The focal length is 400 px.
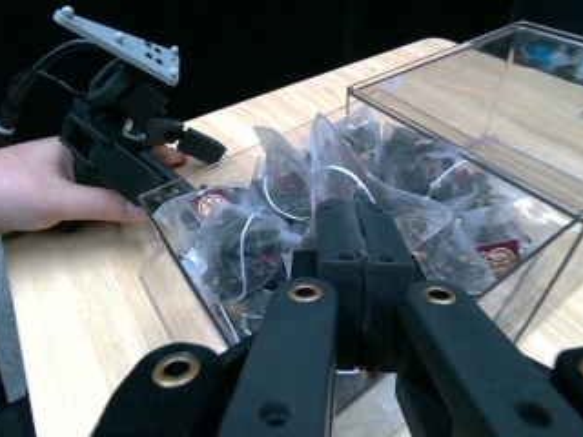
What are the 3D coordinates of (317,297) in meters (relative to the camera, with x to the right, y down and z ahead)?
(0.005, 0.015, 0.073)

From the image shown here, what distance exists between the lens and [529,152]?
357 millimetres

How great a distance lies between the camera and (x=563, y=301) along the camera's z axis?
0.811 ft

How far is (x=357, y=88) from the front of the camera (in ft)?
0.816

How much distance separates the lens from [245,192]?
8.54 inches

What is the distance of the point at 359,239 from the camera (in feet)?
0.303

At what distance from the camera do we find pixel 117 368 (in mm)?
244

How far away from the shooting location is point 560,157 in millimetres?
335

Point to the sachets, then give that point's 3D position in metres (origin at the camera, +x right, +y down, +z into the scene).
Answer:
(296, 210), at (0.003, -0.004, 0.195)

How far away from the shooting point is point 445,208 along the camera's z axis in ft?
0.551

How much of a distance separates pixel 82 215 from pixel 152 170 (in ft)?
0.211

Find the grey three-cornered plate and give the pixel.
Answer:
[117, 44]

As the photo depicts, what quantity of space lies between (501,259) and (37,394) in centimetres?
26.3

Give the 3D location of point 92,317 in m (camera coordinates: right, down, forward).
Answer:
(-0.132, 0.066, 0.272)

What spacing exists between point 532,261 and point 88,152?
0.274 metres

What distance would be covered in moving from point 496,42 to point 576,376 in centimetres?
32.4

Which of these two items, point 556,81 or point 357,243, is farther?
point 556,81

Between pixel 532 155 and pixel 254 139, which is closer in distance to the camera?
pixel 532 155

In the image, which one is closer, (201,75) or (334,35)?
(201,75)
